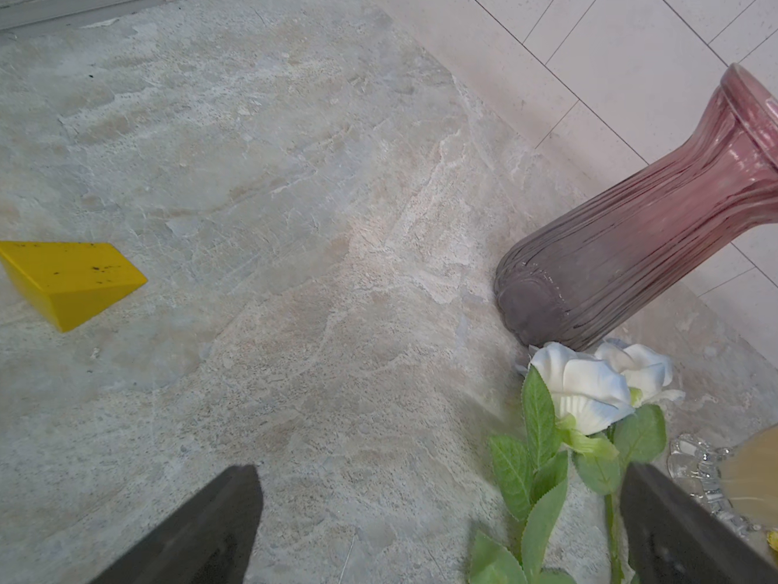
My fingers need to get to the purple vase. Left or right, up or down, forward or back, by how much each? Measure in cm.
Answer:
15.7 to the right, 3.1 up, 13.5 forward
